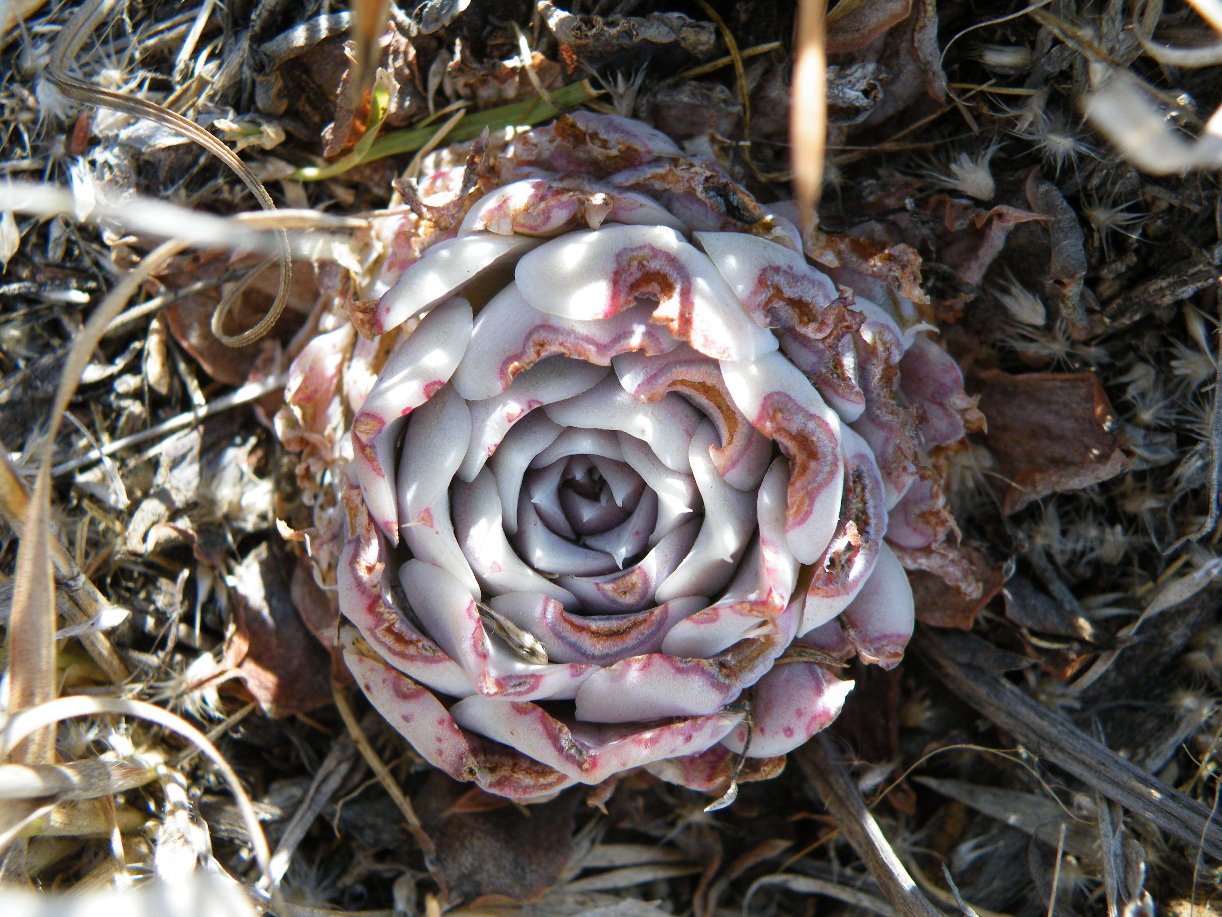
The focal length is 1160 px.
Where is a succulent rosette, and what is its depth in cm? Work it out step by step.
Position in the image: (628, 476)
Edge pixels: (584, 779), (667, 138)
Span in pixels = sqrt((667 - 584)^2 + (779 - 138)^2) = 646 px
True span ≈ 7.2 cm
Distance = focal length * true span / span in pixels = 1160 * 7.2 / 646 = 12.9 cm
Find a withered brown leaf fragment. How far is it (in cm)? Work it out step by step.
Position in the image: (274, 639)
Edge pixels: (250, 553), (296, 712)
Span in pixels = sqrt((296 - 250)^2 + (712 - 553)^2) = 166 px
True span ≈ 2.2 cm
Distance = focal length * true span / span in pixels = 1160 * 2.2 / 166 = 15.4 cm
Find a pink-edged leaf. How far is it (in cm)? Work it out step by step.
Position in the image: (587, 739)
Edge pixels: (455, 719), (716, 741)
Span in pixels = sqrt((716 - 455)^2 + (741 - 719)^2) = 262 px
True span ≈ 2.9 cm
Distance = focal length * true span / span in pixels = 1160 * 2.9 / 262 = 12.8 cm
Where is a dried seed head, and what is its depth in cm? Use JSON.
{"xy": [968, 175], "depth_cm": 14.5}
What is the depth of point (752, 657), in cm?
13.1
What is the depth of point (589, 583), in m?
0.134
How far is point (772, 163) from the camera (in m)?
0.152
